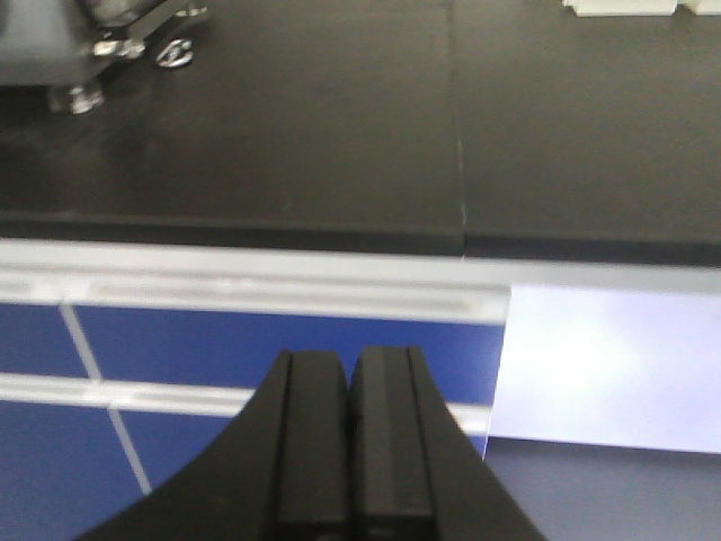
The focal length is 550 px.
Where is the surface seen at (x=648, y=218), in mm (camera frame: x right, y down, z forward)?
(211, -20, 393)

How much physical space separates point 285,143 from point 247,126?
5.8 cm

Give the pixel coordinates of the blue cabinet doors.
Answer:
[283,344]

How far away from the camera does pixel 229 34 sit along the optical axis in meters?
0.799

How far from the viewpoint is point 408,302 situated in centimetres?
46.1

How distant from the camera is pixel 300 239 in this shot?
0.414 metres

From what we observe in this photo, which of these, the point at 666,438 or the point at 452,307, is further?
the point at 666,438

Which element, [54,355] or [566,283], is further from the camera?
[54,355]

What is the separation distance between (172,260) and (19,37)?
27.0 cm

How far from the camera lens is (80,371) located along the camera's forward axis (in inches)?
22.51

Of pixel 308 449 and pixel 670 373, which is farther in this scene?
pixel 670 373

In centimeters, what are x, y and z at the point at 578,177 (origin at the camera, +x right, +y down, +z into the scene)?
(18.1, -5.4, 43.9)

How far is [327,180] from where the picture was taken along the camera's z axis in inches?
17.94

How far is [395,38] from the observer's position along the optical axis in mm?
750

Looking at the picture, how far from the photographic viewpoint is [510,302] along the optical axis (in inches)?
17.73

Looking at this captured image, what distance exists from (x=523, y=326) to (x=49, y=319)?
688 mm

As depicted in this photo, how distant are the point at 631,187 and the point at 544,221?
0.086m

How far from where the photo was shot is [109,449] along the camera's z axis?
64.6cm
